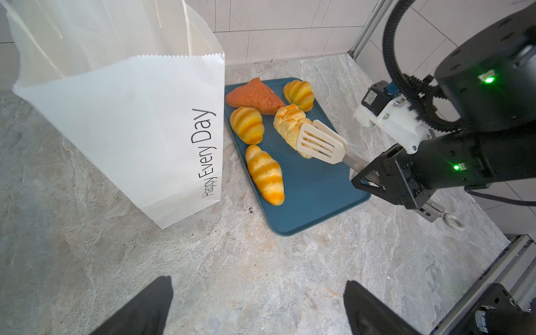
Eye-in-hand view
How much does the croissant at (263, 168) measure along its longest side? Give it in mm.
132 mm
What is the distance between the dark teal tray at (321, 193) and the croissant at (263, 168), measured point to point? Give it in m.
0.146 m
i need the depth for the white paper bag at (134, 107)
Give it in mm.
128 mm
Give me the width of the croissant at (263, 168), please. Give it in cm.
6.1 cm
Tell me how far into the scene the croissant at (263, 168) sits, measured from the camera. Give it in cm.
38.0 cm
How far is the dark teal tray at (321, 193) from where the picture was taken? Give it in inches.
16.6 in
